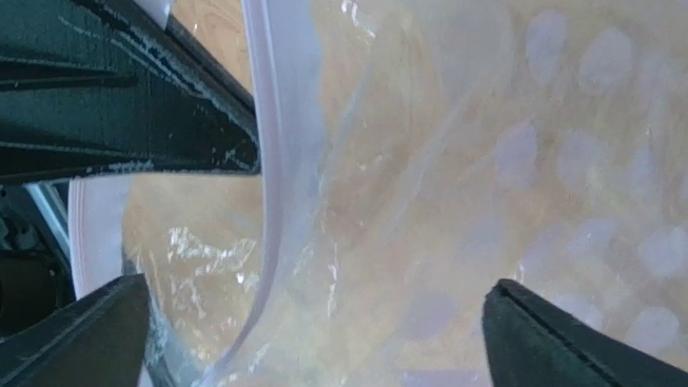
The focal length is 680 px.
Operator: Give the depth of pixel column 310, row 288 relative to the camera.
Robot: 44.3cm
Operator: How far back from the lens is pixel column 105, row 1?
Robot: 13.3cm
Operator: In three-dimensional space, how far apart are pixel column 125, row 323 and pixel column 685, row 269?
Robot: 32.5cm
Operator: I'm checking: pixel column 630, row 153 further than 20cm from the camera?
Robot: yes
